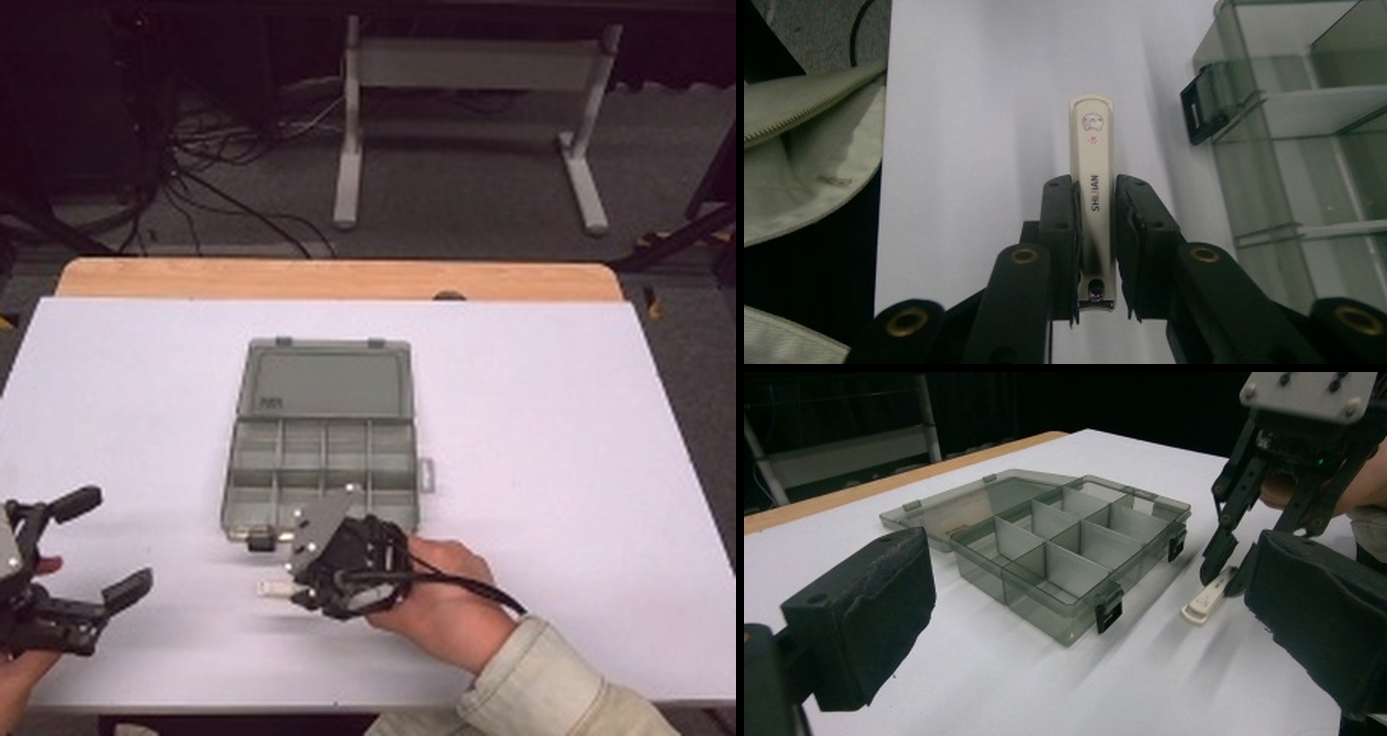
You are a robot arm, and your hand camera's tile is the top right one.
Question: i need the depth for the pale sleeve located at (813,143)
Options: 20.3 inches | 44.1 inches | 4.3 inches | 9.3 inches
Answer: 9.3 inches

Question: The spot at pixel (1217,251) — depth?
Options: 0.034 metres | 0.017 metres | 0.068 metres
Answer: 0.068 metres

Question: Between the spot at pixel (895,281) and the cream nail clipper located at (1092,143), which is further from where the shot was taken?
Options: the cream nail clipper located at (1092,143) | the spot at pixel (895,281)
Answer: the spot at pixel (895,281)

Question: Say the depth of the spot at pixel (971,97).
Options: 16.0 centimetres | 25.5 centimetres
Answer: 16.0 centimetres

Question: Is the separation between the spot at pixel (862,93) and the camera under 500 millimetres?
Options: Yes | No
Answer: Yes

